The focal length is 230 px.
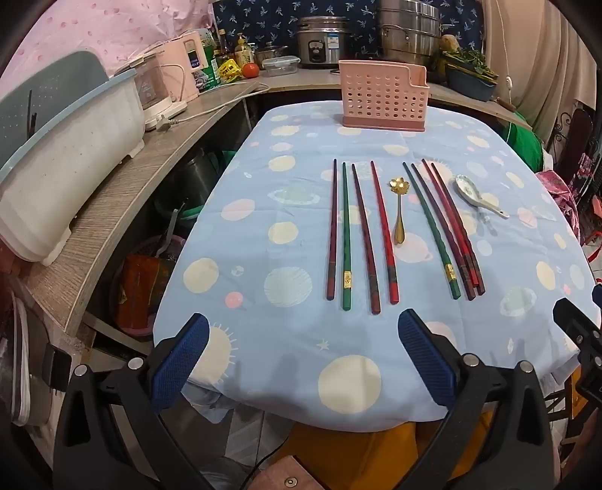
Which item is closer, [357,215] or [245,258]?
[245,258]

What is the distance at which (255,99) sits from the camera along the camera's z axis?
0.743 m

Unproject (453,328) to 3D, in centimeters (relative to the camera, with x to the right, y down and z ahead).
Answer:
(14.4, 8.0, 17.5)

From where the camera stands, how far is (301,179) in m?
0.335

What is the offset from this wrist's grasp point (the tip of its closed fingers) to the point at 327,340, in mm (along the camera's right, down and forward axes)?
(23, 50, 60)

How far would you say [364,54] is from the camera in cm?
90.5

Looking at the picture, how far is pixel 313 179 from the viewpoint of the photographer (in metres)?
0.331

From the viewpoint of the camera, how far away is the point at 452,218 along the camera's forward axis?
0.829 feet

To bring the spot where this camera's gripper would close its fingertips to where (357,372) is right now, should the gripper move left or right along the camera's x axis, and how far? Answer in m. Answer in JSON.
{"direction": "right", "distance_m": 0.047}

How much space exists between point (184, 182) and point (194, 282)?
439mm

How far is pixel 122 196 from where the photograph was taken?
0.267 m

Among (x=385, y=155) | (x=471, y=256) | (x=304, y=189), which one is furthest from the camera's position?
(x=385, y=155)

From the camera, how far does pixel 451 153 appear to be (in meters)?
0.348

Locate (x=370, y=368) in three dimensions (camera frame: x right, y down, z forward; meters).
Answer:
(0.058, 0.104, 0.170)

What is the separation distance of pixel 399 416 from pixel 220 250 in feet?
0.860

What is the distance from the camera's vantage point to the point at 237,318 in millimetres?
212

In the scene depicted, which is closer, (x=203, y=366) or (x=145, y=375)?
(x=145, y=375)

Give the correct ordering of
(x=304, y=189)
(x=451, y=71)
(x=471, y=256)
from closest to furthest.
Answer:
(x=471, y=256)
(x=304, y=189)
(x=451, y=71)

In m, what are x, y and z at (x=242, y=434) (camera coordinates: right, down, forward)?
(-0.223, 0.716, 0.637)

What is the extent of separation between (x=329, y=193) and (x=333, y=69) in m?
0.782

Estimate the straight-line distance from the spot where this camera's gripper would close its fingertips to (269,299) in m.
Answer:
0.099

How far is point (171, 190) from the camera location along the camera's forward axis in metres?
0.573

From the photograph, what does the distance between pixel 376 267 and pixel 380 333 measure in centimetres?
7.0

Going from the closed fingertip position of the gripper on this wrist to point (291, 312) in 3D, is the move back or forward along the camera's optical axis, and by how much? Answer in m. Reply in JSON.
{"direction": "forward", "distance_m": 0.081}

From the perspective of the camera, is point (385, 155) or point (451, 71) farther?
point (451, 71)

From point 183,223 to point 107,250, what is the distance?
1.277 ft

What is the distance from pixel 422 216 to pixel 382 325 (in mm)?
154
